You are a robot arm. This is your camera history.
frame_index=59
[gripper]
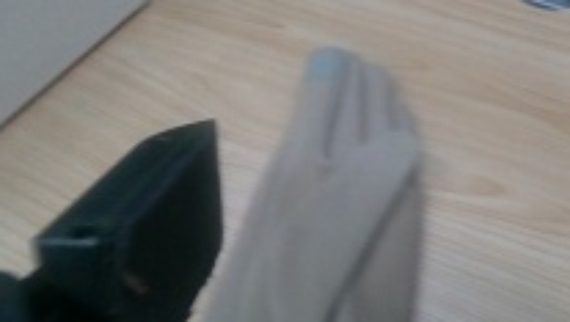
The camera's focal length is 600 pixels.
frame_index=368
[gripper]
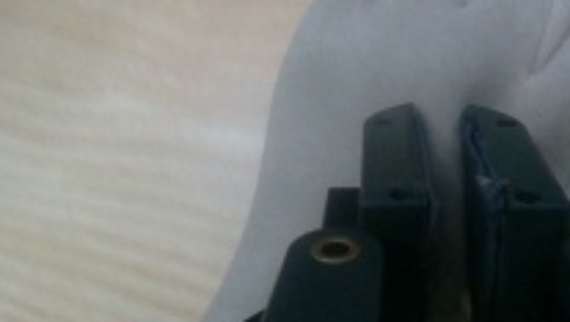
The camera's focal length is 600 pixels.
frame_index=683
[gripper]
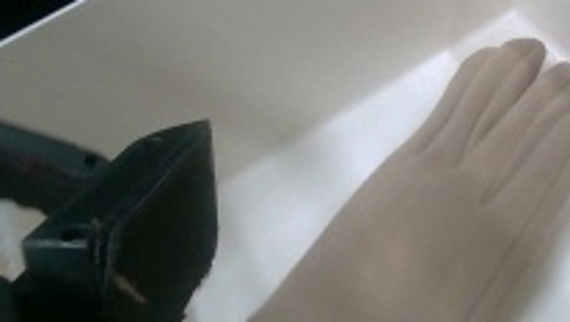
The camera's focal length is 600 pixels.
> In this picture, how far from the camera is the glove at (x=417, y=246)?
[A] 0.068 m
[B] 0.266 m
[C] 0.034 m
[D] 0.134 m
[B] 0.266 m
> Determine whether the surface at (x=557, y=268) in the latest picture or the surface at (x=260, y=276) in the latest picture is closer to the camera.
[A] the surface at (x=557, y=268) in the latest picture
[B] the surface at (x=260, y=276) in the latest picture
[A] the surface at (x=557, y=268) in the latest picture
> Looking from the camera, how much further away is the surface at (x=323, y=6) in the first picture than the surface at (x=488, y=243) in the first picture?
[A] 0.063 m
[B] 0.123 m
[B] 0.123 m
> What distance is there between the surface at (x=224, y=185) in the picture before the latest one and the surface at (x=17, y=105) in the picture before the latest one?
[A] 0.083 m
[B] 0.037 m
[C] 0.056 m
[A] 0.083 m
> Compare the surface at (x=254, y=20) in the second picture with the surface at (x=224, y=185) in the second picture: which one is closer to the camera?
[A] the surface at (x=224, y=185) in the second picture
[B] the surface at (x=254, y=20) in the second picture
[A] the surface at (x=224, y=185) in the second picture
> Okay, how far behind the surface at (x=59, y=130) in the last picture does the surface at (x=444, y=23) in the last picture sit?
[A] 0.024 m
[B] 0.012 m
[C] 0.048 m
[C] 0.048 m
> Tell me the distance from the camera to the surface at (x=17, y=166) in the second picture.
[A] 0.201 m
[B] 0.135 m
[A] 0.201 m
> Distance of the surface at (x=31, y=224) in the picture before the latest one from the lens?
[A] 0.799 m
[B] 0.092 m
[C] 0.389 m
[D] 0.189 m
[D] 0.189 m
